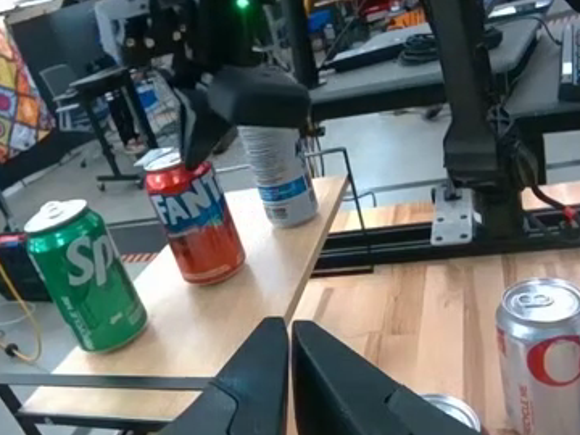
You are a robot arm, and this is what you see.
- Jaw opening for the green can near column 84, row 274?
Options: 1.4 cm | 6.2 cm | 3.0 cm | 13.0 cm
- 6.2 cm
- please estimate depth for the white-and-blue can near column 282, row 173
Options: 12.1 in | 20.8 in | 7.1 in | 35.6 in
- 20.8 in
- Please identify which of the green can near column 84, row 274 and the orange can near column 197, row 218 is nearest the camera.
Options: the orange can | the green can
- the green can
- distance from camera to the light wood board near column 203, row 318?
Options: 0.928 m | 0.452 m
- 0.452 m
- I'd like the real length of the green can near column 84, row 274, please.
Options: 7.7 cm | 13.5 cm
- 13.5 cm
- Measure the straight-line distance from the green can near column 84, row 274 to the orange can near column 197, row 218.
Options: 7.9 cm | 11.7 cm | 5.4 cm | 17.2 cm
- 11.7 cm
